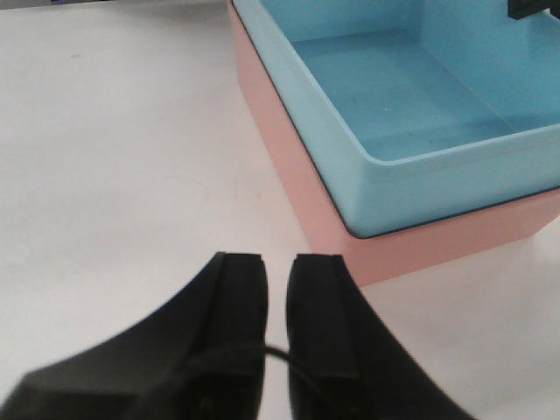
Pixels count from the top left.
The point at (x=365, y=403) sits 2.4 inches from the camera.
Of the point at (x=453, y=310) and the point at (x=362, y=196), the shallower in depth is the point at (x=362, y=196).
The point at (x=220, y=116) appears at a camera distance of 18.4 inches.
